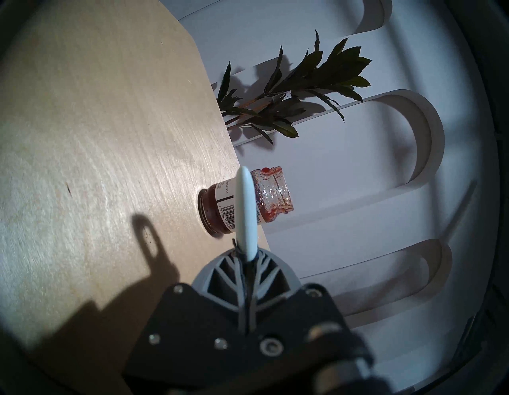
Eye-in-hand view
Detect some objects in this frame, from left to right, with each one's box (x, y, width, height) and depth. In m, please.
1. glass jam jar: [198, 166, 95, 69], 0.193 m
2. green leafy plant: [217, 31, 155, 113], 1.260 m

